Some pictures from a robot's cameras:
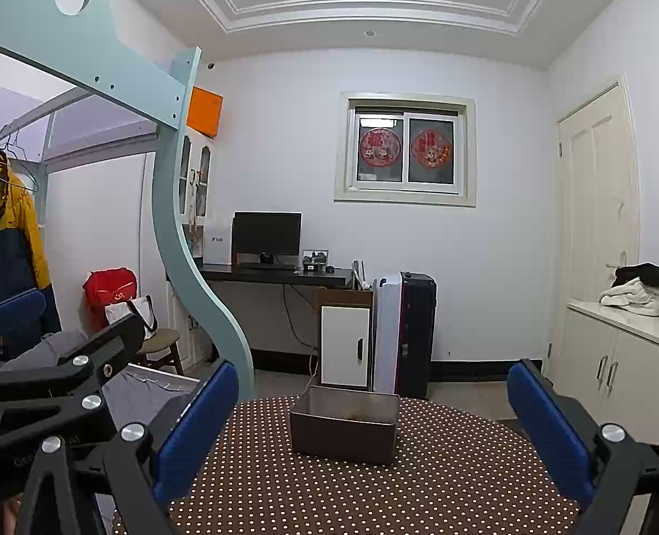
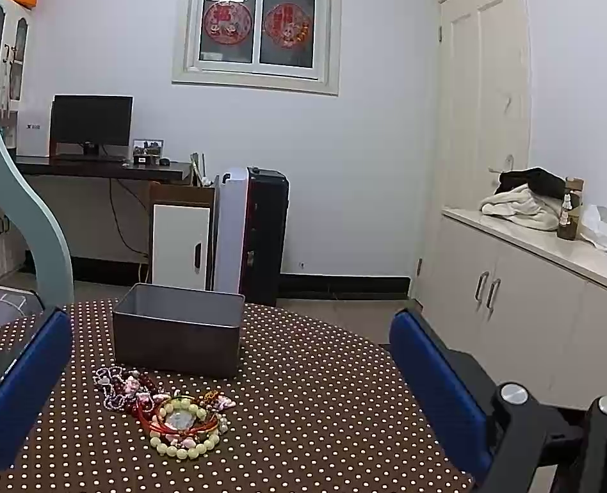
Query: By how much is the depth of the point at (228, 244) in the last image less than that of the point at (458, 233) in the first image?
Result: 1.3 ft
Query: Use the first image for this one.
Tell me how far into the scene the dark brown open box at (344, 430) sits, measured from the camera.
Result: 1.3 ft
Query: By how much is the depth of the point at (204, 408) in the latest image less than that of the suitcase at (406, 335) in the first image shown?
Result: 4.9 ft
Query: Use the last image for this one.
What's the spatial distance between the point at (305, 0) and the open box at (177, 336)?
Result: 8.1 ft
